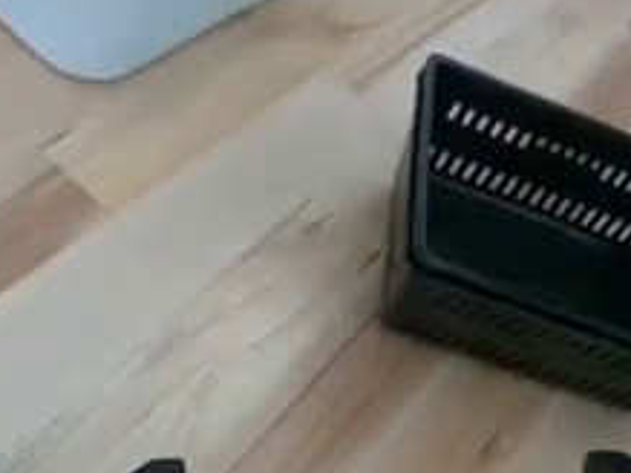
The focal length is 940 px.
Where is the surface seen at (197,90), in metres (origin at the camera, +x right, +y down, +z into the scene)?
(-0.052, -0.063, 0.420)

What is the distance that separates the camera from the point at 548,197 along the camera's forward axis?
444 mm

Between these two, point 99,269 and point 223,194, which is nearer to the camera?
point 99,269

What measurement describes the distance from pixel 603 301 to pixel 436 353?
4.11 inches

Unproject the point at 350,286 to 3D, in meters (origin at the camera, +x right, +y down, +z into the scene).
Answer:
(0.014, 0.021, 0.385)

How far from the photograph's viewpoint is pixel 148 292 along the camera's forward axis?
34.4 cm

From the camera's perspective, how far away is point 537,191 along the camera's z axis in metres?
0.442

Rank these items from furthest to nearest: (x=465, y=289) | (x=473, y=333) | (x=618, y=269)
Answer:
(x=618, y=269) > (x=473, y=333) > (x=465, y=289)

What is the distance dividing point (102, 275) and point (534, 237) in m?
0.210

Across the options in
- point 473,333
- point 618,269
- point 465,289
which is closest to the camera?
point 465,289

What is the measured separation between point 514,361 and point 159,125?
17.8 centimetres

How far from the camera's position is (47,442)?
0.966 ft

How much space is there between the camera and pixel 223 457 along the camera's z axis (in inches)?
12.44

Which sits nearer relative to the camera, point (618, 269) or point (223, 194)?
point (223, 194)

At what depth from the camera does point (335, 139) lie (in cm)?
43.6

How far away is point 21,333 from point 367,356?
133mm

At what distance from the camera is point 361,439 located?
1.123ft

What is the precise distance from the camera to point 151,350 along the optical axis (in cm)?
33.0

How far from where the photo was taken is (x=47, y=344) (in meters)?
0.316

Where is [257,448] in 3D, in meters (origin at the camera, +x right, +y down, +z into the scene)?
(-0.020, 0.075, 0.323)

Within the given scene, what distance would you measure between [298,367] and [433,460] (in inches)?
2.45

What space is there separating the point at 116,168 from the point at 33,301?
73 mm
